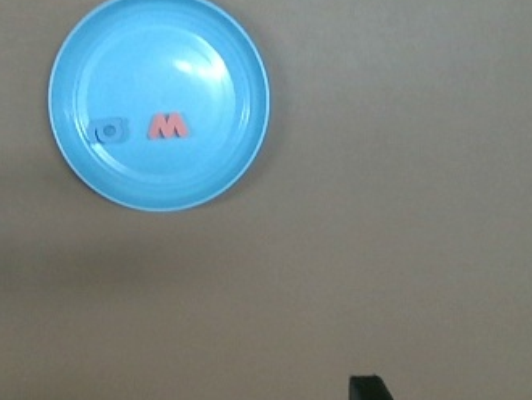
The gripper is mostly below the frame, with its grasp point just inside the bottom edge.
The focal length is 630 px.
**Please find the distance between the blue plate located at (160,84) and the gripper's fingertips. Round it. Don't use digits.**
forty-three centimetres

